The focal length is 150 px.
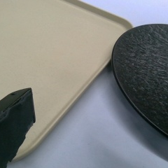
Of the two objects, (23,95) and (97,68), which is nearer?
(23,95)

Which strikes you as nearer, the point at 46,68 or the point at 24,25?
the point at 46,68

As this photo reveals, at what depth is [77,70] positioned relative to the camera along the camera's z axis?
196 millimetres

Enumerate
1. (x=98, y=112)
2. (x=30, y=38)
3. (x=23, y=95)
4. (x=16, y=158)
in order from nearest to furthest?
1. (x=23, y=95)
2. (x=16, y=158)
3. (x=98, y=112)
4. (x=30, y=38)

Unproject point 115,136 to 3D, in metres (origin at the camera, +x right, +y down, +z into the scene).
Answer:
(0.032, 0.053, 0.149)

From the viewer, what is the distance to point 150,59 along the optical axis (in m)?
0.203

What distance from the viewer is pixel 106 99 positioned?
0.574 ft

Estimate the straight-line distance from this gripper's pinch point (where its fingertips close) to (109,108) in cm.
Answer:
6.2

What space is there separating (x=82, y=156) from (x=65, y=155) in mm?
15

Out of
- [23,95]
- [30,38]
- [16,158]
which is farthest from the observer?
[30,38]

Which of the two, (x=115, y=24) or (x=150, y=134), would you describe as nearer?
(x=150, y=134)

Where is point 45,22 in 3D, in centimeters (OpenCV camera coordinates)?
(-6.3, -10.2, 25.8)

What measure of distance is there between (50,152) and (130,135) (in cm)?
7.8

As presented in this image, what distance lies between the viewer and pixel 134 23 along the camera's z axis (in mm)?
280

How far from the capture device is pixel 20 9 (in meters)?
0.279

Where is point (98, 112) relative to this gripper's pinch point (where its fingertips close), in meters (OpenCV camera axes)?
(-0.001, 0.024, 0.053)

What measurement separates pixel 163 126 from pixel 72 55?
0.469 feet

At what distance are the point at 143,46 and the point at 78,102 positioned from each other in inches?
5.03

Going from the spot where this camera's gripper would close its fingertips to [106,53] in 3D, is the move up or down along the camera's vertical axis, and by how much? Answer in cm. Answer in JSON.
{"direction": "up", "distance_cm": 5.0}

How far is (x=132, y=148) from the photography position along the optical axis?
143mm

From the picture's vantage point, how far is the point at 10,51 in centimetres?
21.3

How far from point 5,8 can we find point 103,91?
238 mm

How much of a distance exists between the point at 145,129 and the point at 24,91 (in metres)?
0.128

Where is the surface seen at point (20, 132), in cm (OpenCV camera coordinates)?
(-3.1, 2.3, 7.6)

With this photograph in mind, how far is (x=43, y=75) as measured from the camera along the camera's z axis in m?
0.189

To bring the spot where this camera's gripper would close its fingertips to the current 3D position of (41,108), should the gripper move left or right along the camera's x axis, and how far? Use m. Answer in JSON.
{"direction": "left", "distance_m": 0.061}

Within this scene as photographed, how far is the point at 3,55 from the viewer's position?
8.18 inches
